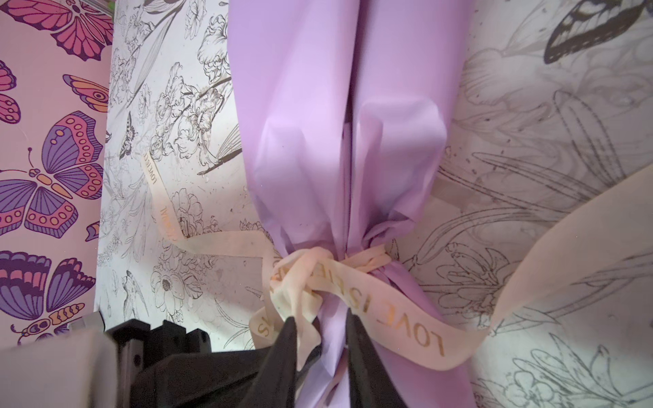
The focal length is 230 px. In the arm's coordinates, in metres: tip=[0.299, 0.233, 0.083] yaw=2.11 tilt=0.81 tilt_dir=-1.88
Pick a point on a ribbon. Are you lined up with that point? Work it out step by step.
Ribbon: at (371, 311)
Going straight down, the gripper lands at: (345, 312)
Error right in the image ≈ 0.016 m
Error up in the image ≈ 0.004 m
Image right, in the arm's axes = (cos(yaw), sin(yaw)) = (cos(2.11), sin(2.11)) = (-0.513, 0.858)
Image up, in the arm's axes = (-sin(yaw), cos(yaw)) = (-0.858, -0.513)
Move = error right · image right + error up · image up = 0.016 · (-0.513, 0.858) + 0.004 · (-0.858, -0.513) = (-0.012, 0.012) m
Target = tip + move = (0.299, 0.233) + (-0.012, 0.012) = (0.287, 0.245) m
Distance to move = √((-0.012)² + 0.012²) = 0.017 m
Lined up (within 0.02 m)? 0.017 < 0.02, so yes
